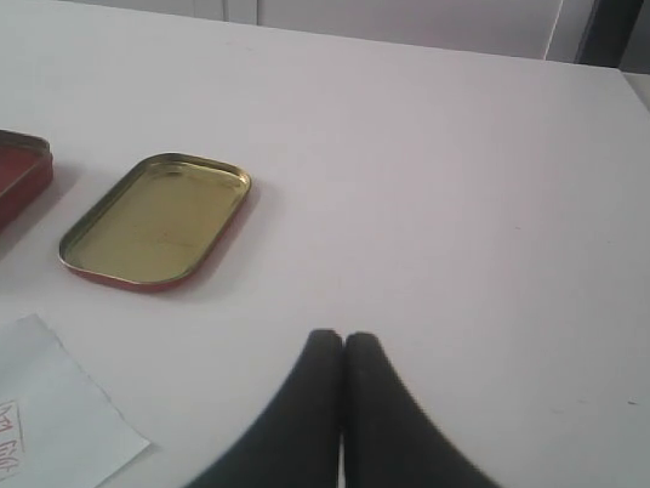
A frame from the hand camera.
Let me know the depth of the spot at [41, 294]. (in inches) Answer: 14 in
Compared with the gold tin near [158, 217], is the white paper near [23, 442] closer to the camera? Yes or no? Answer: Yes
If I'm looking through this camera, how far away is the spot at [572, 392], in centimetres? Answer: 31 cm
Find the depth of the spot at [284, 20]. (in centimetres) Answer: 79 cm
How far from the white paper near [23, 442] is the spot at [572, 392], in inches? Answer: 11 in
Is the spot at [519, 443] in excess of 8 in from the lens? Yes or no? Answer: Yes
